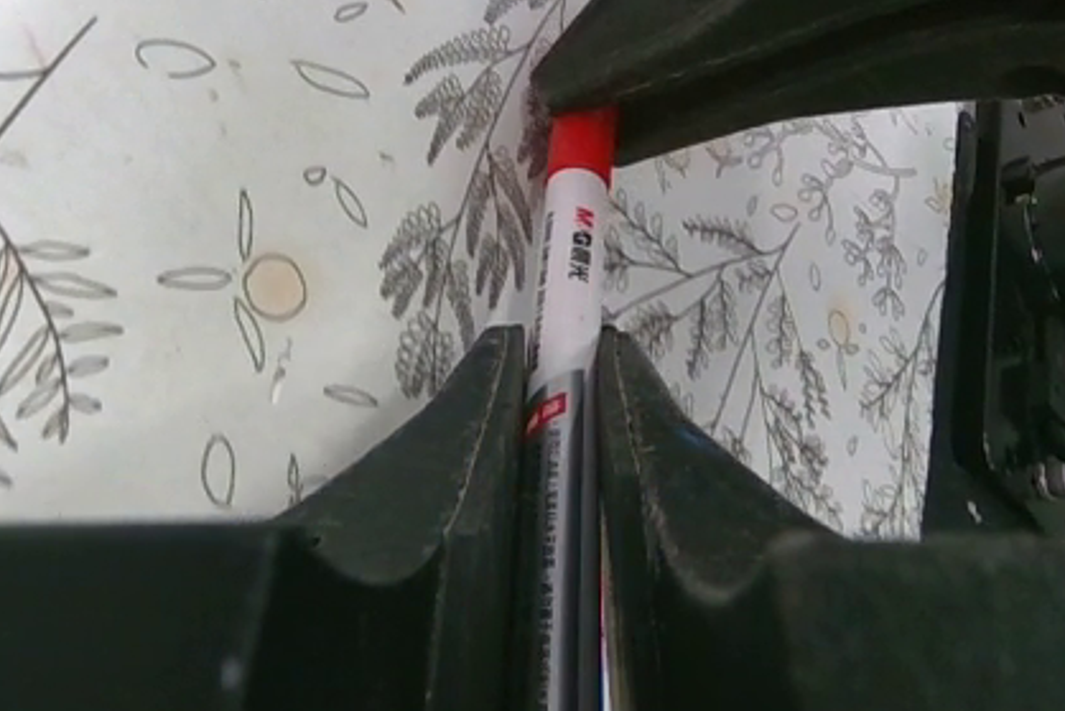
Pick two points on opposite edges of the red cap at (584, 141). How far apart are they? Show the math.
Real size ≈ 1.1 cm
Edges: (550, 137), (613, 145)
Size in pixels = √((613 − 550)² + (145 − 137)²) = 64 px
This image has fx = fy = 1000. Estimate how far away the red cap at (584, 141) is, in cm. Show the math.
Depth = focal length × real size ÷ size in pixels = 1000 × 1.1 ÷ 64 = 17.2 cm
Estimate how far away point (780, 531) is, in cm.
7.6
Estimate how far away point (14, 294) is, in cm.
11.2
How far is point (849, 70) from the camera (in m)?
0.14
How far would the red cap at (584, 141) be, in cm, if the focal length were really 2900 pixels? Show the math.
Depth = focal length × real size ÷ size in pixels = 2900 × 1.1 ÷ 64 = 49.8 cm
